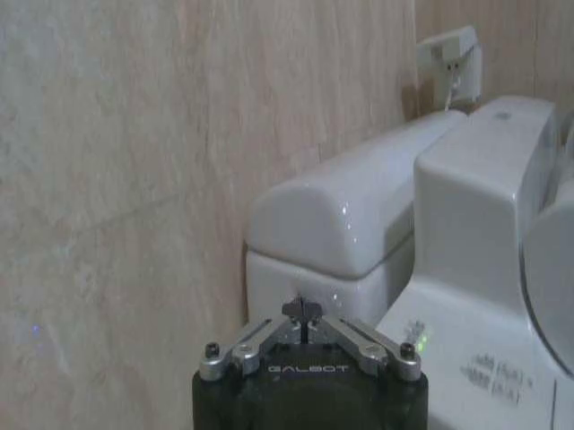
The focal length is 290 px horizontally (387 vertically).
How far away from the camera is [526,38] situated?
0.646 metres

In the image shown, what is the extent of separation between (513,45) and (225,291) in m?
0.762

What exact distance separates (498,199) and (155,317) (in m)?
0.306

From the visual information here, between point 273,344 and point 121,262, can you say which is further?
point 121,262

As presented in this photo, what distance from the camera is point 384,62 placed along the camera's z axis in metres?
0.667

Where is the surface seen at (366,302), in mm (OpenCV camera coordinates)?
(70, 56, 271)

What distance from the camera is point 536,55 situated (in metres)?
0.642

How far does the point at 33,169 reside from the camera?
8.80 inches

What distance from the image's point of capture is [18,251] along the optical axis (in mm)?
218

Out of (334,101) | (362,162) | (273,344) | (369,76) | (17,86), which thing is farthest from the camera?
(369,76)

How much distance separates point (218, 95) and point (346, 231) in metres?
0.198

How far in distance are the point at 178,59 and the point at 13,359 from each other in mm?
242

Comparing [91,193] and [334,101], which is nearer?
[91,193]

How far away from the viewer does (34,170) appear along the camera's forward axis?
22.4 cm

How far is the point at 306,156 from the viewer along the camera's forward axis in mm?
466

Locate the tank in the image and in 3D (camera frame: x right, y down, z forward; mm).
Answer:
[345,216], at (50, -4, 265)

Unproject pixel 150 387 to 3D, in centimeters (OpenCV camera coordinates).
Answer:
(-14.1, 12.4, 28.9)

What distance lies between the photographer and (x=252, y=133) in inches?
15.10
